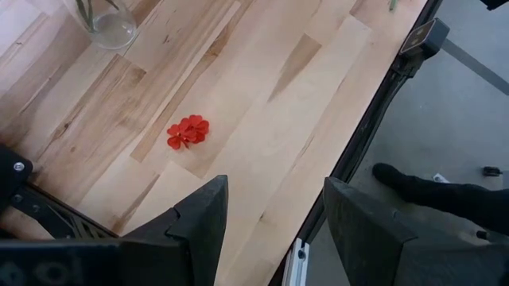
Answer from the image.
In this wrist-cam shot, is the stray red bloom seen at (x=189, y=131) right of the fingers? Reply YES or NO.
NO.
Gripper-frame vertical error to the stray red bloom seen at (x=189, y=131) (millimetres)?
37 mm down.
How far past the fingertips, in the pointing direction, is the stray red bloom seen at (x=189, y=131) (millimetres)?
206 mm.
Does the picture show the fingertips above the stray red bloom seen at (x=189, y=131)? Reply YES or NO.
NO.
